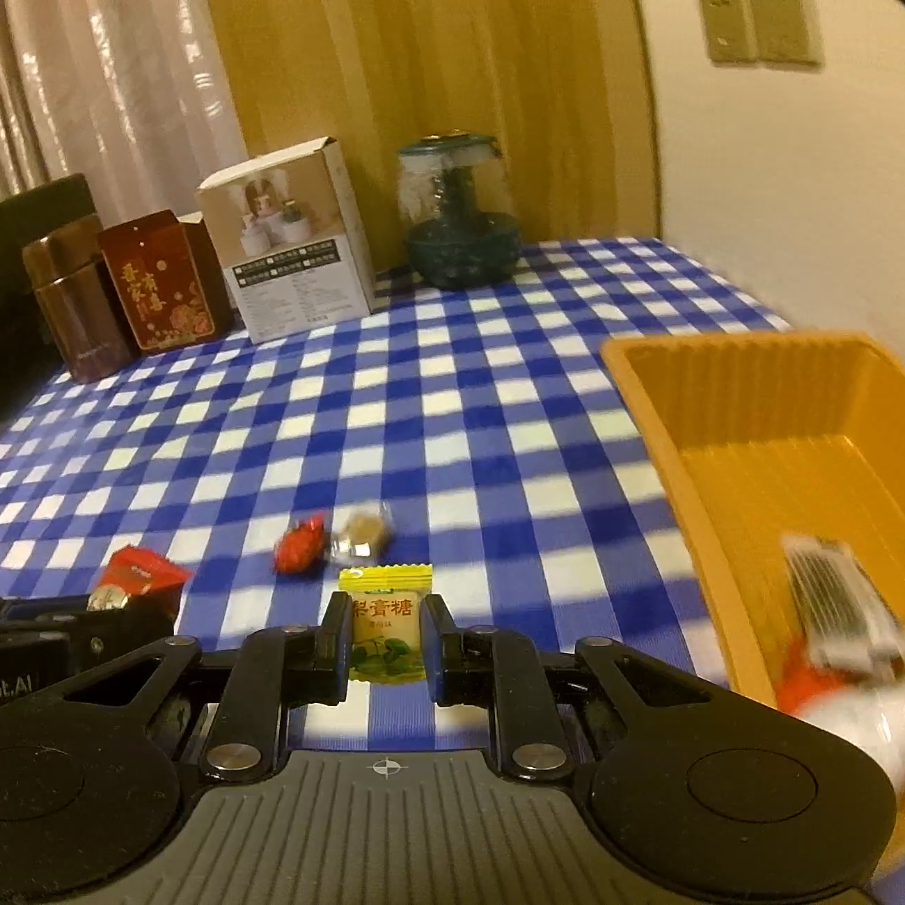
Prompt: width of the small red wrapped candy at <301, 547>?
Response: 3.0 centimetres.

Prompt: Give me the direct distance from the orange bin at <805, 446> to the yellow candy packet at <388, 627>.
Response: 29.2 centimetres.

